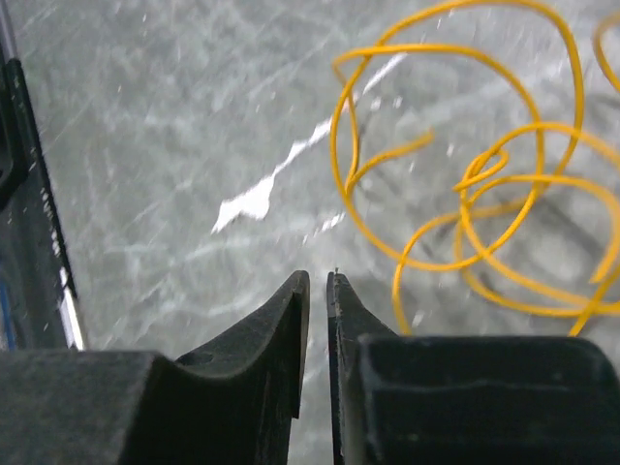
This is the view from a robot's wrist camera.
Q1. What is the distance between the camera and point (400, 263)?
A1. 14.4 cm or so.

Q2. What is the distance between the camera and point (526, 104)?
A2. 13.0 cm or so.

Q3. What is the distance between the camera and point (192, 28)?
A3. 22.9 cm or so.

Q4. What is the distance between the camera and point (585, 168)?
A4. 11.8 cm or so.

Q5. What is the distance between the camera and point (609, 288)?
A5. 11.1 cm or so.

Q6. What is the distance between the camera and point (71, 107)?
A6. 28.5 cm or so.

